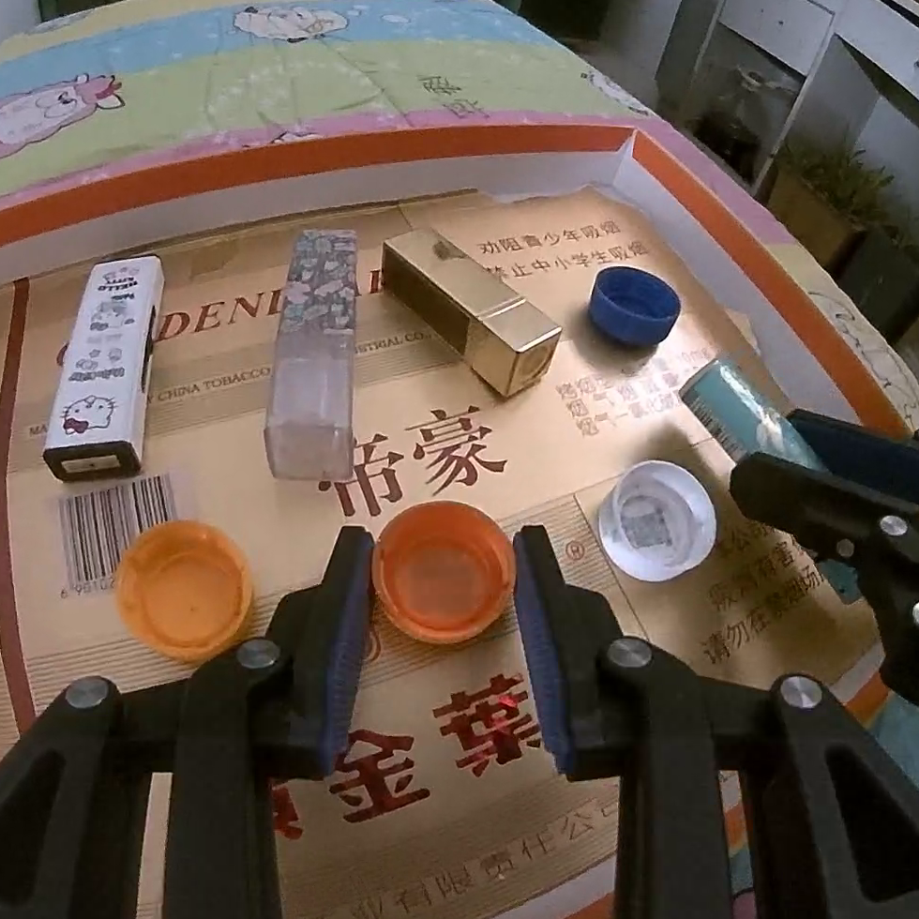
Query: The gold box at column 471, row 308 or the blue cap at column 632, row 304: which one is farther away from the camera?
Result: blue cap
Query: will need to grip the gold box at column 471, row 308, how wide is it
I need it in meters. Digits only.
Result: 0.023
